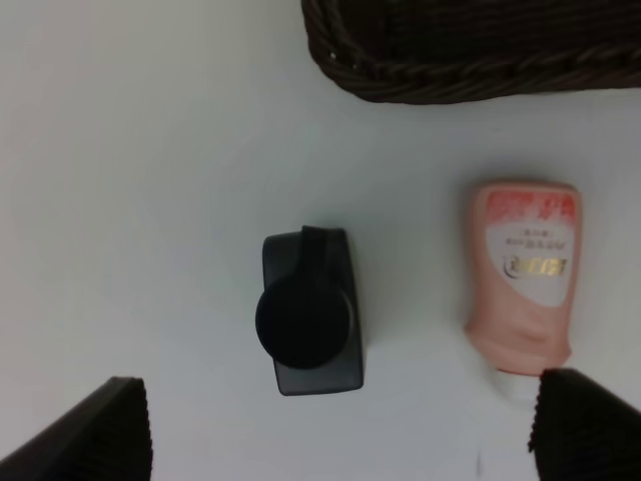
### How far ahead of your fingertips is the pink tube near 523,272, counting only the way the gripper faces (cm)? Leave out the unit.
16.3

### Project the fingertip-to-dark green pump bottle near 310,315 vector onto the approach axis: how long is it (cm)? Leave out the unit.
7.1

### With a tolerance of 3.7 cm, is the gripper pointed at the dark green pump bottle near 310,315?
Yes.

